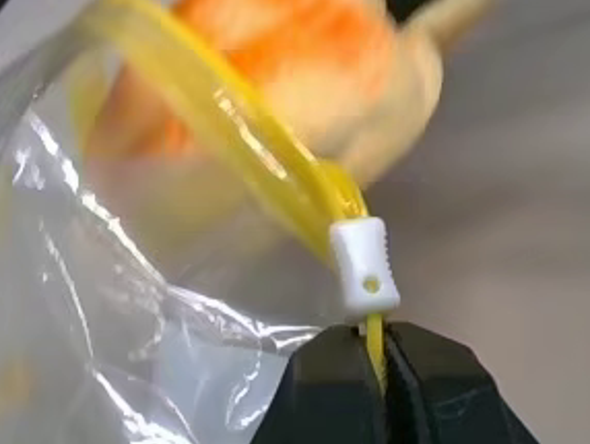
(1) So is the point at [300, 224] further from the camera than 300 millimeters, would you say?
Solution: no
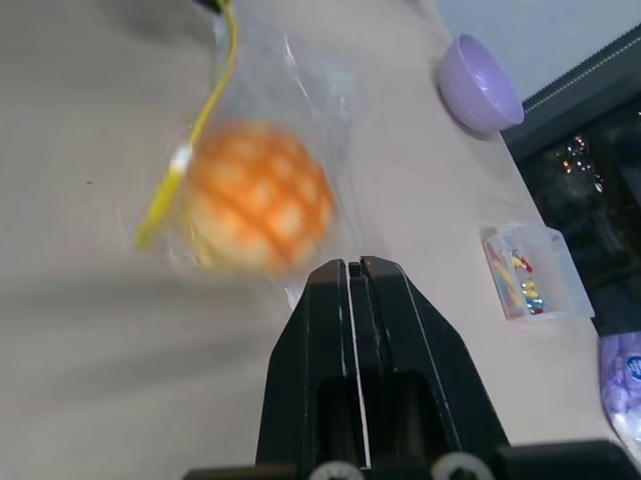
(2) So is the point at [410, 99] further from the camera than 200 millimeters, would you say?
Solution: yes
